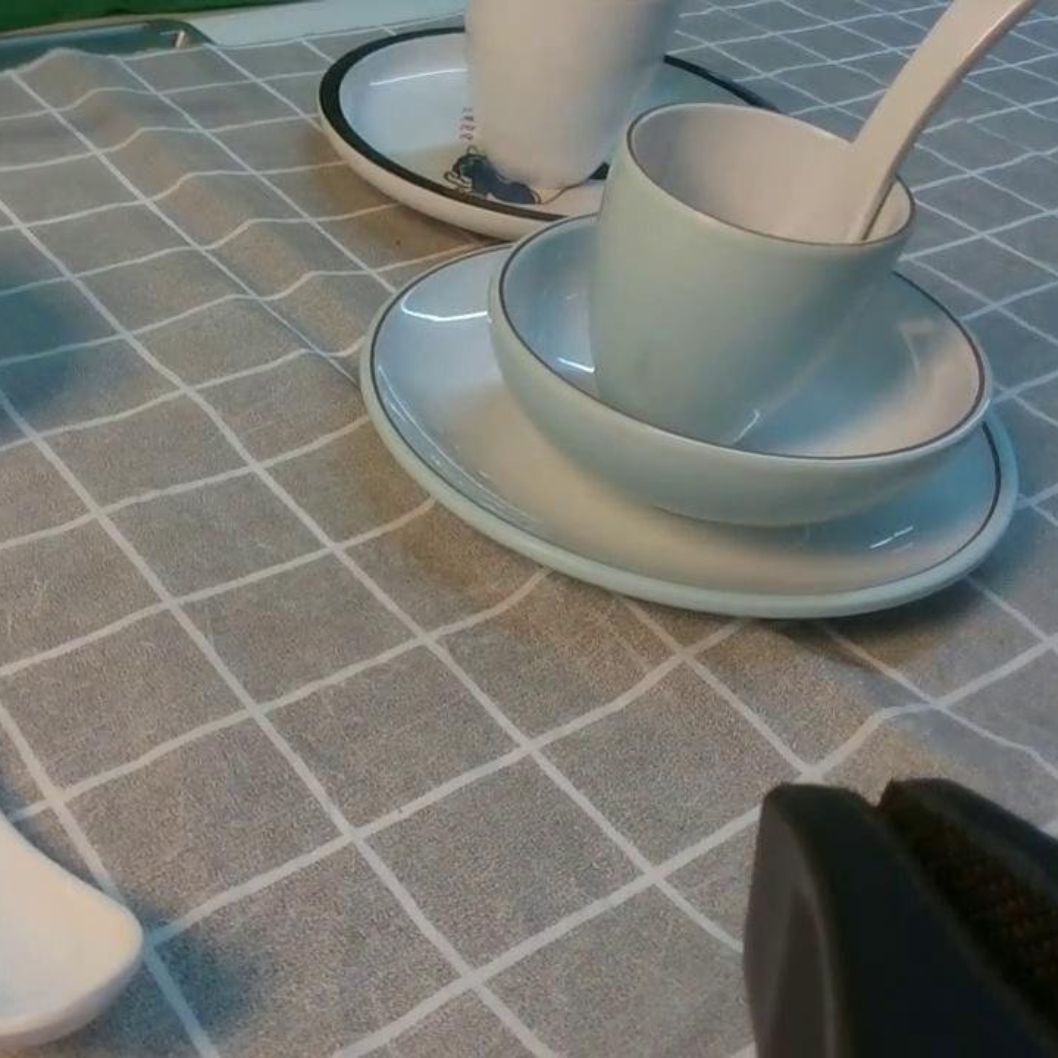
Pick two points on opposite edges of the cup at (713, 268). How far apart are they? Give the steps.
True span ≈ 6.6 cm
Opposite edges: (599, 230), (859, 317)
Span in the image = √((859 - 599)² + (317 - 230)²) = 274 px
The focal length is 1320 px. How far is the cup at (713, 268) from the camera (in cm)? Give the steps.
Distance from the camera = focal length · true span / span in the image = 1320 · 6.6 / 274 = 31.8 cm
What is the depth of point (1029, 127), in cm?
61.8
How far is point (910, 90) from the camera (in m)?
0.32
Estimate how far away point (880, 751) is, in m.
0.31
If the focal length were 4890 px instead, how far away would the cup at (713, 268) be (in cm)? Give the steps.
Distance from the camera = focal length · true span / span in the image = 4890 · 6.6 / 274 = 117.8 cm
